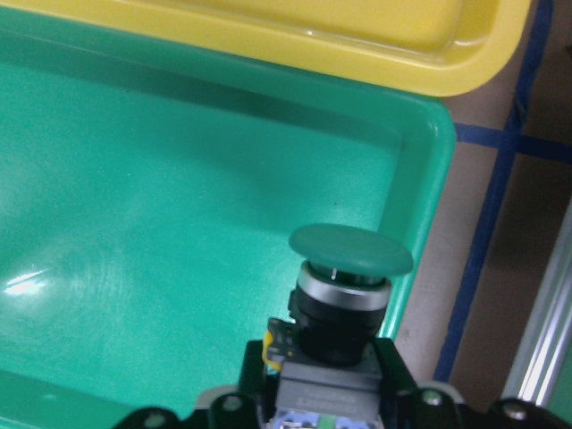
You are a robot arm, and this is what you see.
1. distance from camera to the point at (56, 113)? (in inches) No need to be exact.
About 9 inches.
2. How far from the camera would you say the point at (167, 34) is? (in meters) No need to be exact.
I'd estimate 0.20 meters.
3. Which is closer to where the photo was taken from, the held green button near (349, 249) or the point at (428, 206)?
Looks like the held green button near (349, 249).
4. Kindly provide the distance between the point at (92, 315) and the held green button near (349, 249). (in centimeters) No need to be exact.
My estimate is 19 centimeters.
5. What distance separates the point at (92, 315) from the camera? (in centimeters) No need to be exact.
Roughly 26 centimeters from the viewpoint.
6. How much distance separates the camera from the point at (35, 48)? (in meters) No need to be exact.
0.23 meters, roughly.
